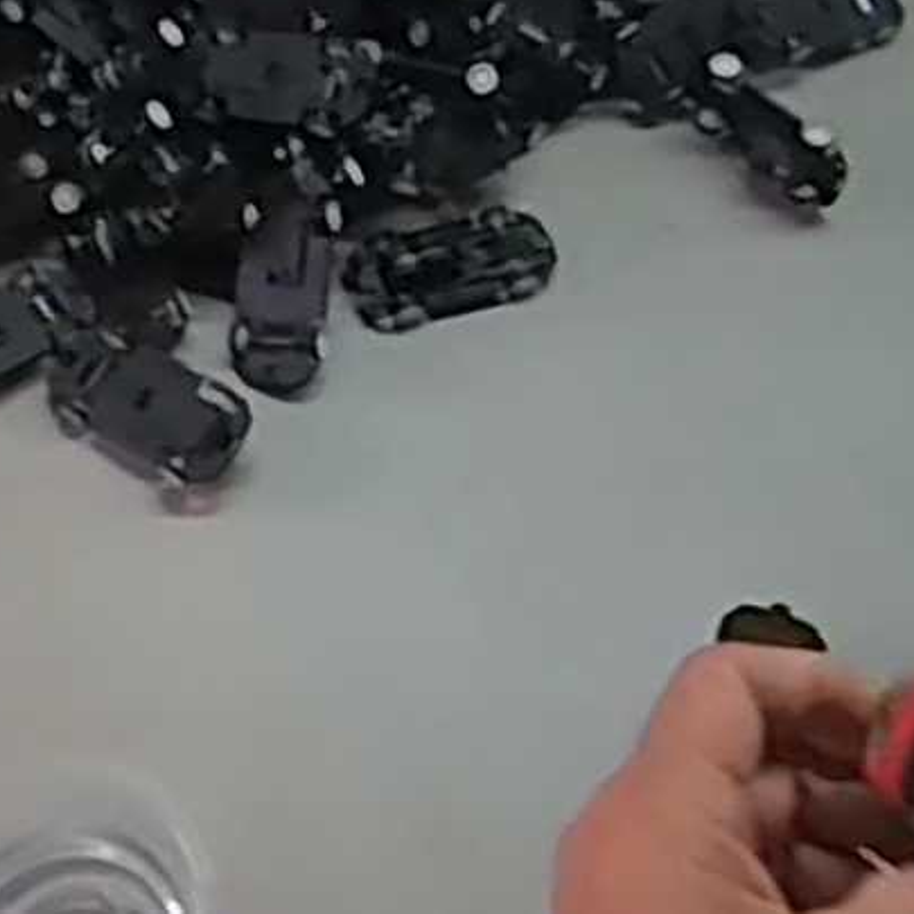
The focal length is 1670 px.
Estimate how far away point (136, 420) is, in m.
0.496
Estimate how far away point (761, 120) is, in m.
0.557
